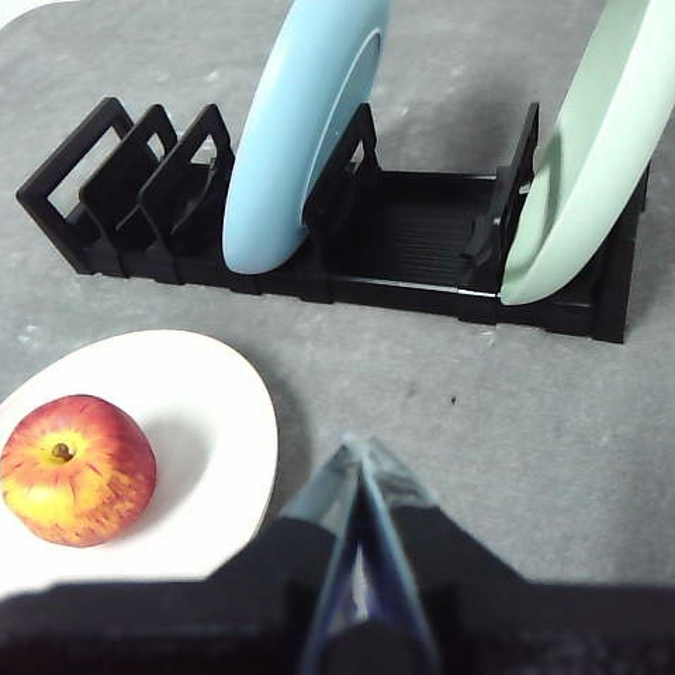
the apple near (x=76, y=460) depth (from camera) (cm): 30
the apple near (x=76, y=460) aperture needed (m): 0.08
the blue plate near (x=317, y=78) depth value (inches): 11
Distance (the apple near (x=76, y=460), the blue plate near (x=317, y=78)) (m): 0.21
